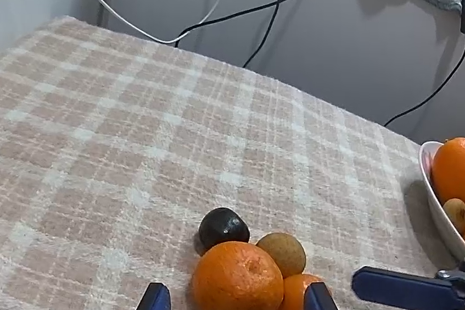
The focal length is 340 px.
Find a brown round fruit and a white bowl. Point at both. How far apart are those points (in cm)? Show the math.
Brown round fruit: pixel (283, 246), depth ≈ 16.6 cm
White bowl: pixel (459, 249), depth ≈ 21.5 cm
Gap across the image ≈ 14.6 cm
Depth gap = 21.5 - 16.6 = 4.9 cm
Total distance = √(gap across the image² + depth gap²) = √(14.6² + 4.9²) = 15.4 cm
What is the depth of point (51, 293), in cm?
12.4
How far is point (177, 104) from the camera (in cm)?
24.2
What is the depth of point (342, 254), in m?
0.203
